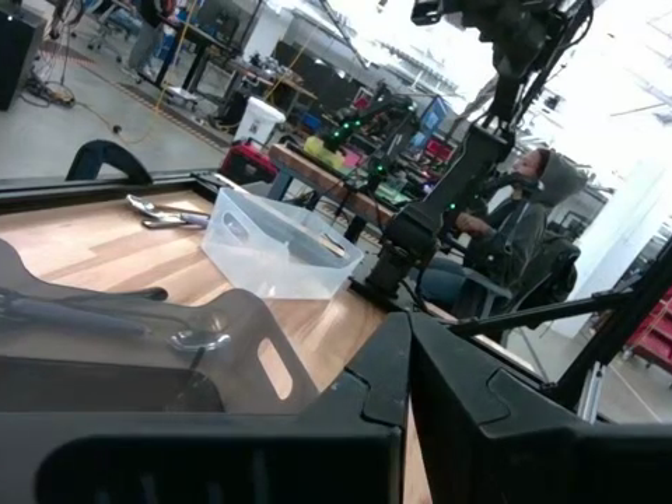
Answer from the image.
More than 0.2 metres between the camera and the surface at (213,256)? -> yep
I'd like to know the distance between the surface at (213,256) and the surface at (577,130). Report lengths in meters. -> 5.1 metres
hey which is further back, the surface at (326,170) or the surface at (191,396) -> the surface at (326,170)
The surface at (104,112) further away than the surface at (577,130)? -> nope
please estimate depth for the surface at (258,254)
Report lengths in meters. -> 0.6 metres
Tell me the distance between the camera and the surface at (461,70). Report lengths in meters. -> 4.6 metres
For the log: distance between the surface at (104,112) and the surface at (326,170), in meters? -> 3.0 metres
